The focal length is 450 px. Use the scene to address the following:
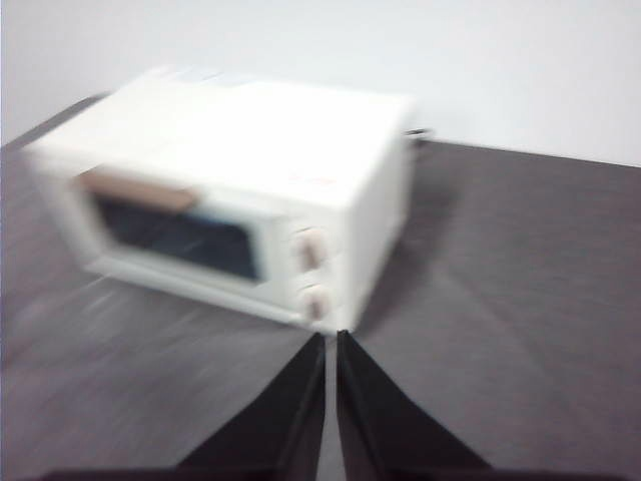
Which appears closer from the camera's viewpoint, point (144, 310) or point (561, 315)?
point (561, 315)

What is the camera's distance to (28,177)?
0.81 meters

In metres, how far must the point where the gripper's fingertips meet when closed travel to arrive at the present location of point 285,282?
0.34

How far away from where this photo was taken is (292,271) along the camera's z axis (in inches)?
17.25

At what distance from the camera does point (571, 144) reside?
73.5 centimetres

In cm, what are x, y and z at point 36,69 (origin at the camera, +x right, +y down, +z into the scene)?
(-64.0, -37.2, 99.1)

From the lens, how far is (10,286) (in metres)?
0.61

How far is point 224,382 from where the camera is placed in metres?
0.48

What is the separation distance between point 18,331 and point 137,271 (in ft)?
0.52

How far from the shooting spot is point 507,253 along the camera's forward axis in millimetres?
599

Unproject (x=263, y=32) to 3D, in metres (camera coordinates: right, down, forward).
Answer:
(-0.110, -0.352, 0.772)

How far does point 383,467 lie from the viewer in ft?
0.22

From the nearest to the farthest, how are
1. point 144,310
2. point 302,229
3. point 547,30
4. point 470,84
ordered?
point 302,229
point 144,310
point 547,30
point 470,84

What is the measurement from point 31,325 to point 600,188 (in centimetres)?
80.7

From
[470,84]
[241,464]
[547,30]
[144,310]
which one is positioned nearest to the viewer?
[241,464]

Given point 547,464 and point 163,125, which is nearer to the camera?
point 547,464

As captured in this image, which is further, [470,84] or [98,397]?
[470,84]

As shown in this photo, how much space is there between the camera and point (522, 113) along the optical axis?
732 millimetres

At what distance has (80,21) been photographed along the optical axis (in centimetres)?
87.0

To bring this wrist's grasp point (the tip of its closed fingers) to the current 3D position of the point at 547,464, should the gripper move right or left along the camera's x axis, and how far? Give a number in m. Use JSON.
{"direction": "right", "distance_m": 0.193}

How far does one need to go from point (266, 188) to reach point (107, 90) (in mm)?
755

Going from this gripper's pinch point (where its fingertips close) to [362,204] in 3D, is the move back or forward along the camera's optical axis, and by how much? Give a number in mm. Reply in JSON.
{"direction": "forward", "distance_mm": 285}

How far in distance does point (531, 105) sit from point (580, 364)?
16.72 inches

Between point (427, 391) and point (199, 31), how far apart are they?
70.9 centimetres

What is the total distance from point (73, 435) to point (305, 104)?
416 mm

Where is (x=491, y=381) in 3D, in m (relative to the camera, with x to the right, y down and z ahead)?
(0.166, 0.146, 0.464)

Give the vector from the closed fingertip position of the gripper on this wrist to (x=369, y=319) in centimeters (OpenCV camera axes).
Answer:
(4.7, 6.5, 40.9)
